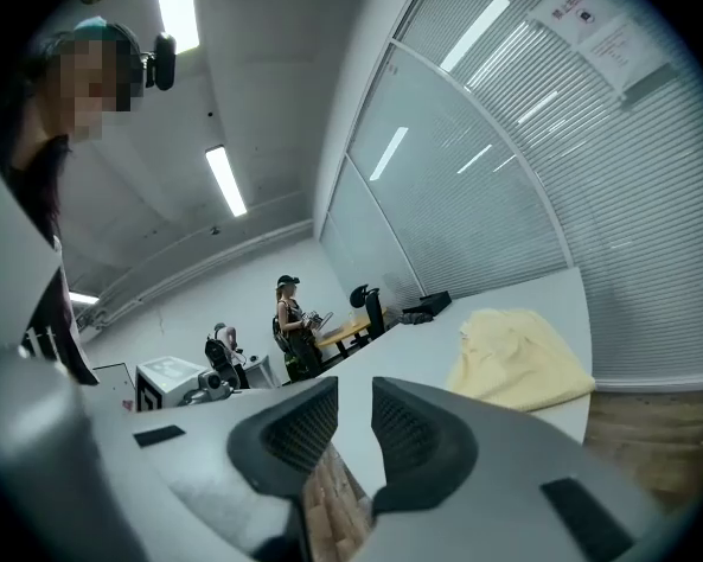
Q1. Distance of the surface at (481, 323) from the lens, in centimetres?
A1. 52.2

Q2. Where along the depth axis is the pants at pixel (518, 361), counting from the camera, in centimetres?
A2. 27.5

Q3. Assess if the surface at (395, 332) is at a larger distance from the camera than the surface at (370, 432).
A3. yep

